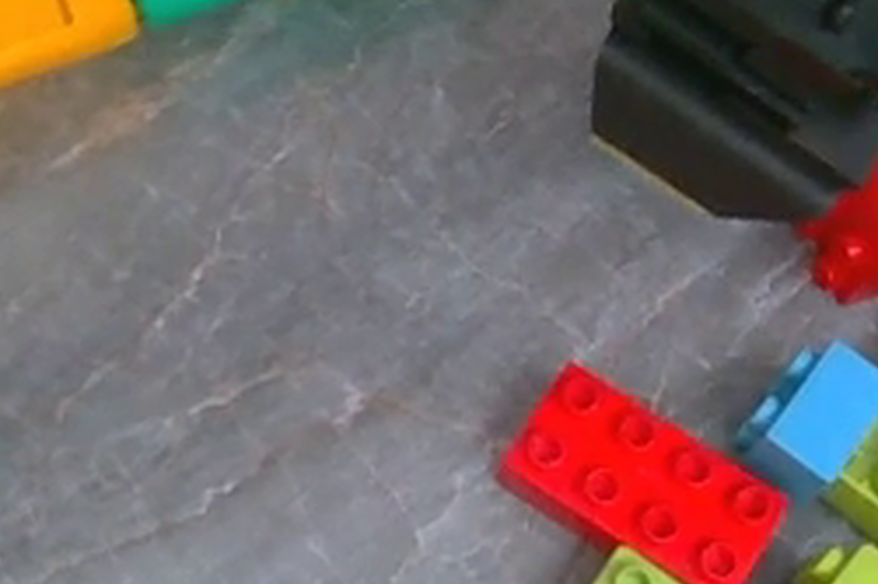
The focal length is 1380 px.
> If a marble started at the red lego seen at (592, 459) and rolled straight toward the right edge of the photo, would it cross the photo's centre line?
No
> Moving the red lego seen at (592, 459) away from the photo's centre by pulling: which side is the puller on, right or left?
Right
